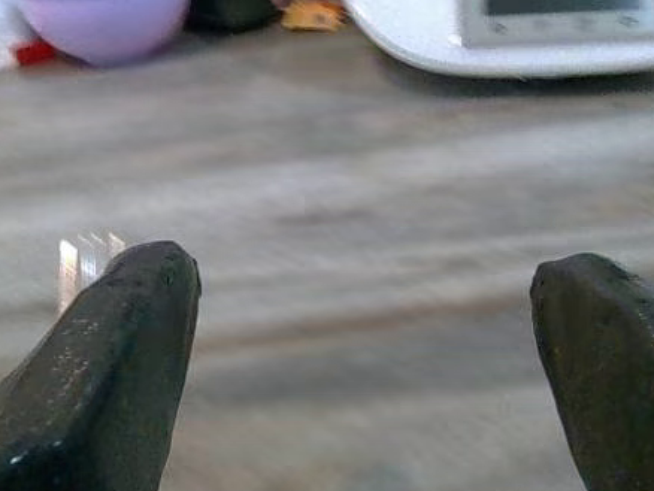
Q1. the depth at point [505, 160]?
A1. 12.5 inches

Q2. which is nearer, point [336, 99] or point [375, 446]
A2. Point [375, 446]

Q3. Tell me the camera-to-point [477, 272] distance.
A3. 9.5 inches

